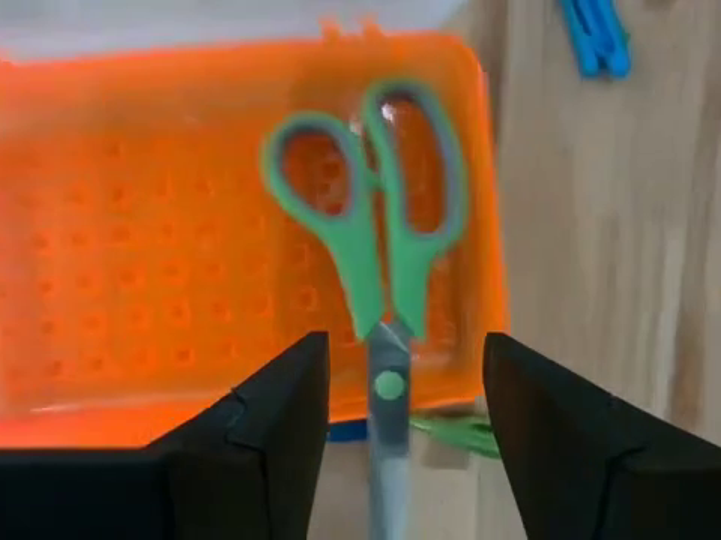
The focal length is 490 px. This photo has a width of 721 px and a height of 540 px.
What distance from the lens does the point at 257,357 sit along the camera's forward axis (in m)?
0.202

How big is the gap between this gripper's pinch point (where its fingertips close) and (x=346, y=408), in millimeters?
103

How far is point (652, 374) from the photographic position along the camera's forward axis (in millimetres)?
217

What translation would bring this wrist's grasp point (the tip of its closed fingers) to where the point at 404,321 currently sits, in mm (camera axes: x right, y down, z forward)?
(5, 0, 76)

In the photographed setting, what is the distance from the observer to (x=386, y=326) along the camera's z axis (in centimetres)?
18.2

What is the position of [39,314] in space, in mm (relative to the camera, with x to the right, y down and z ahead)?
(-129, 18, 196)

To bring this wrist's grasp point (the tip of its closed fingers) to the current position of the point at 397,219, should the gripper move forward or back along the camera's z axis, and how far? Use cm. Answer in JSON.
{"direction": "forward", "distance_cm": 7.7}

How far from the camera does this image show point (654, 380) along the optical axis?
0.714 feet

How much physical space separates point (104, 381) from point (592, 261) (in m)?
0.215

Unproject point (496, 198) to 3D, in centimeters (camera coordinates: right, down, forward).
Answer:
(5.9, -3.1, 21.0)

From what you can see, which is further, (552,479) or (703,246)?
(703,246)

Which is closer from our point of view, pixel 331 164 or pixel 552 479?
pixel 552 479

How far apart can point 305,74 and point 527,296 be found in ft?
0.443

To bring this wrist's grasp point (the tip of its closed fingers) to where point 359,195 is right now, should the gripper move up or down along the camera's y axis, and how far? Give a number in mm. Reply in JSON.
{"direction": "up", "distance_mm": 49}

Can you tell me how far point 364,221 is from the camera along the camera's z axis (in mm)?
187

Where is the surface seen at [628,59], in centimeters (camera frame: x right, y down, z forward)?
(11.8, -9.3, 21.1)

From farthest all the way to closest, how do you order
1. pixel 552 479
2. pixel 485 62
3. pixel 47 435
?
pixel 485 62 → pixel 47 435 → pixel 552 479

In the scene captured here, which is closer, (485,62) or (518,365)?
(518,365)

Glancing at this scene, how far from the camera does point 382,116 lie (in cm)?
20.0

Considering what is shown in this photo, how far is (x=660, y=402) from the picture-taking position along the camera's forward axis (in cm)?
21.8

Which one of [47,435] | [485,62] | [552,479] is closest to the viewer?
[552,479]

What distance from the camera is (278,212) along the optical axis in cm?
20.2

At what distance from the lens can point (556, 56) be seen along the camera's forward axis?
0.698 feet

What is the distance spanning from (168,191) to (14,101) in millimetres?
71

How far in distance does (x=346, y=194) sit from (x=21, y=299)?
13.7 centimetres

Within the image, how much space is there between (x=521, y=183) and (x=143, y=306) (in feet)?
0.555

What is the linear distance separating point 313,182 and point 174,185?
57 mm
